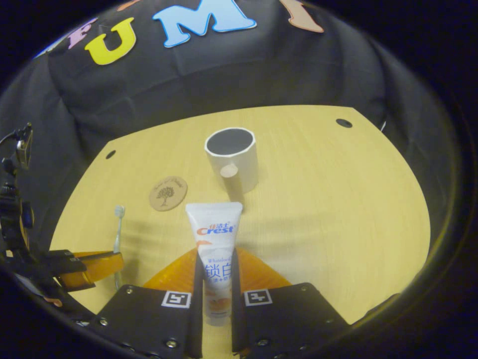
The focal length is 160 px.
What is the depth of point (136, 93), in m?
0.533
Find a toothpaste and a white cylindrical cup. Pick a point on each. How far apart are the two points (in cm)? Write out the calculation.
Toothpaste: at (213, 217), depth: about 13.0 cm
White cylindrical cup: at (229, 145), depth: about 27.3 cm
Difference in the image plane: about 11.1 cm
Depth difference = 27.3 - 13.0 = 14.3 cm
Distance = sqrt(difference in the image plane^2 + depth difference^2) = sqrt(11.1^2 + 14.3^2) = 18.1 cm
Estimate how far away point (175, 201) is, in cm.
30.2
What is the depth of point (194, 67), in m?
0.428
